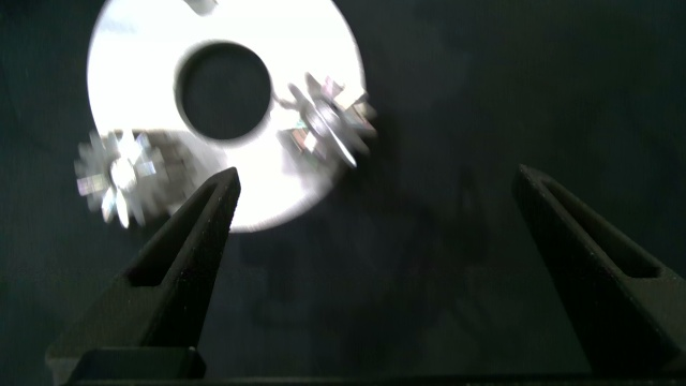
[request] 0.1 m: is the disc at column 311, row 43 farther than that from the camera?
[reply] yes
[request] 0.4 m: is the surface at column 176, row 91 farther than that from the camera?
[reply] no
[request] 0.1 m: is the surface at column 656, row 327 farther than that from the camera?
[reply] no
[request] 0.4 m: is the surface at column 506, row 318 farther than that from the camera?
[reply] no
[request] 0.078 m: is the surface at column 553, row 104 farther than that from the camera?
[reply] yes
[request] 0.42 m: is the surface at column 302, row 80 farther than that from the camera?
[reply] no
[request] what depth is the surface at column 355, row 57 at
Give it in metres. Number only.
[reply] 0.169
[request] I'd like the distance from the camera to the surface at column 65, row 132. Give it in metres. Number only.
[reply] 0.184
